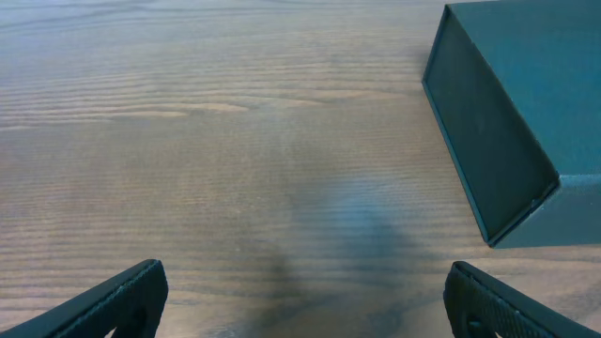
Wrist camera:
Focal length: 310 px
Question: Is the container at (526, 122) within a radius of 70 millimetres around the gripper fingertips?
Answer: nope

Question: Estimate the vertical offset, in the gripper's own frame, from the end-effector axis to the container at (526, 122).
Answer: up 22 millimetres

